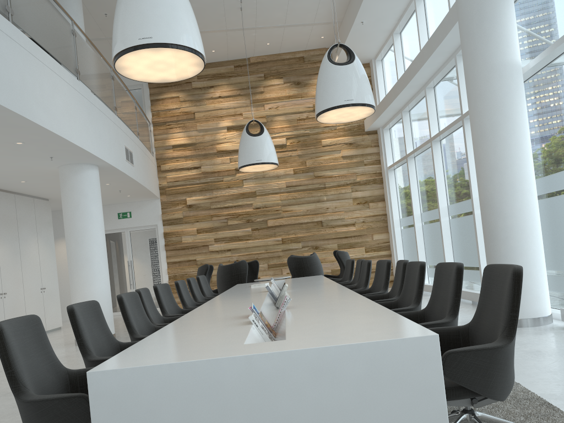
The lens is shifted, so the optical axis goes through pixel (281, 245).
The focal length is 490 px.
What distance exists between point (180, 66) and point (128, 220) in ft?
31.0

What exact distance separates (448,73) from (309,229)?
5589 millimetres

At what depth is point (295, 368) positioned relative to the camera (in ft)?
6.77

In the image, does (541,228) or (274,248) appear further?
(274,248)

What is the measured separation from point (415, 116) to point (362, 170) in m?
2.54

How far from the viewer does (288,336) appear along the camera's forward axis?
243 cm

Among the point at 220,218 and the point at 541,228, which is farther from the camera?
the point at 220,218

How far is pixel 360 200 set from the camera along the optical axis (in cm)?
1330

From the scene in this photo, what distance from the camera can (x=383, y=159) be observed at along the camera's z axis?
42.8 feet

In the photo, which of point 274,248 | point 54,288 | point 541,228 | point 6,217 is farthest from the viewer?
point 274,248

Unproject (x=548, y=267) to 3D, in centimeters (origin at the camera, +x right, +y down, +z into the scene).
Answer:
(351, 29, 644)

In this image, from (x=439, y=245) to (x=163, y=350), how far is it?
8.98 metres

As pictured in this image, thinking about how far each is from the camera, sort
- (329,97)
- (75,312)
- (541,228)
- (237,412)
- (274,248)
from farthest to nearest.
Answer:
(274,248) > (329,97) > (541,228) > (75,312) > (237,412)

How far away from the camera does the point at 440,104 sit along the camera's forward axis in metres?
9.62

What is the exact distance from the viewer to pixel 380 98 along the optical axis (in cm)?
1301

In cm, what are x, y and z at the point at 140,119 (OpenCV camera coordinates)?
(-348, -309, 1202)

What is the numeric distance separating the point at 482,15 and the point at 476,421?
5191mm

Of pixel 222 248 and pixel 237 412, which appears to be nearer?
pixel 237 412

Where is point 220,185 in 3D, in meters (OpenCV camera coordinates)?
(-1.69, -1.65, 13.43)

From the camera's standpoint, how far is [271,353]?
207cm

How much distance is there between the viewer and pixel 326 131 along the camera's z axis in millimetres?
13372

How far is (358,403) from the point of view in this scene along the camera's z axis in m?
2.06

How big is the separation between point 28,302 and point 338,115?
25.0 ft
